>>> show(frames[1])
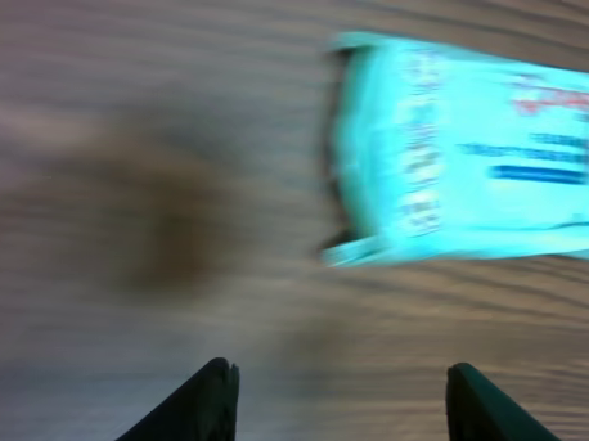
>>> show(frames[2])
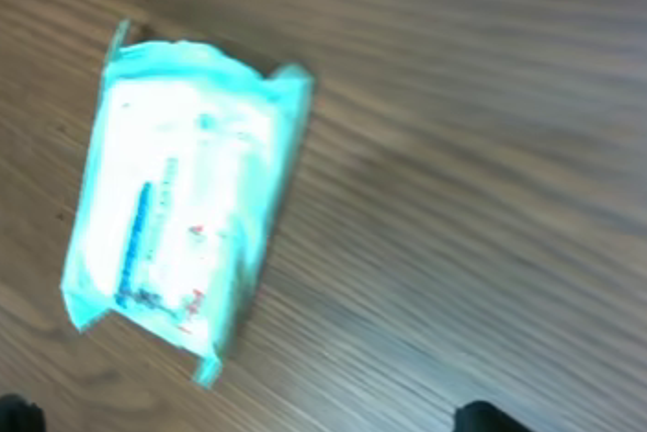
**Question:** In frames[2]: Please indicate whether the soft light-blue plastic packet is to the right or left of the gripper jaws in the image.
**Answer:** left

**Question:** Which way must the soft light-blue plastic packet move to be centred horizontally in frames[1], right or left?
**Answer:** left

